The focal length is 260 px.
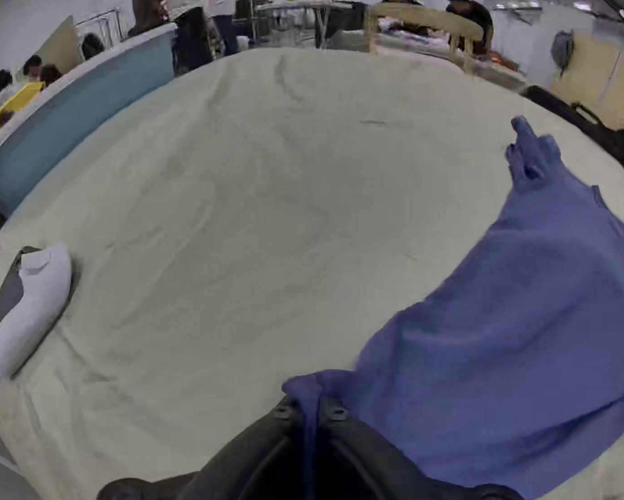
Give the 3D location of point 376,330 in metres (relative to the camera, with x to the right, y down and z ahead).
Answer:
(0.038, 0.047, 0.145)

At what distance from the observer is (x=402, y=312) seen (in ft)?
0.498

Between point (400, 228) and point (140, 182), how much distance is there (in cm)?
28.2

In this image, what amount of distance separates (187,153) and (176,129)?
0.364 feet

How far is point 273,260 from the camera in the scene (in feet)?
0.572

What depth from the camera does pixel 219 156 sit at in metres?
0.268

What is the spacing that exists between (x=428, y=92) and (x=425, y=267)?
460mm

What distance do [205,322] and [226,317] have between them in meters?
0.015

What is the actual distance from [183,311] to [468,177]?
0.948 ft

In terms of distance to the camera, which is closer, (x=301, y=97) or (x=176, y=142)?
(x=176, y=142)

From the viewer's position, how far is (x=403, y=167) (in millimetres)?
242

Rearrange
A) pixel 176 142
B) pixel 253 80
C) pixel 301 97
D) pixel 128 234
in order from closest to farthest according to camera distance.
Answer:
pixel 128 234
pixel 176 142
pixel 301 97
pixel 253 80

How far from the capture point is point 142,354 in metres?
0.136

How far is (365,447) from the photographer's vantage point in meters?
0.063

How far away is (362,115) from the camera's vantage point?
1.083ft

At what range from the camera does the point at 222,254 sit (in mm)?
179

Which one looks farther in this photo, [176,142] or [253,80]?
[253,80]

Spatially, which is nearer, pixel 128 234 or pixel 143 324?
pixel 143 324

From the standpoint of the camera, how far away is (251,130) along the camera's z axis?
0.308 m

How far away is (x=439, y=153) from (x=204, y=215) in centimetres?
25.9

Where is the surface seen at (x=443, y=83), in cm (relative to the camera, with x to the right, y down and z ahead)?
(31.8, -42.2, 50.4)

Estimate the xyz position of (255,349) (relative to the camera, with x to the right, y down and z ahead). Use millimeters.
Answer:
(-33, 57, 139)

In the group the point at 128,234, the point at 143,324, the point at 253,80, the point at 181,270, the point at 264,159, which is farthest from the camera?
the point at 253,80
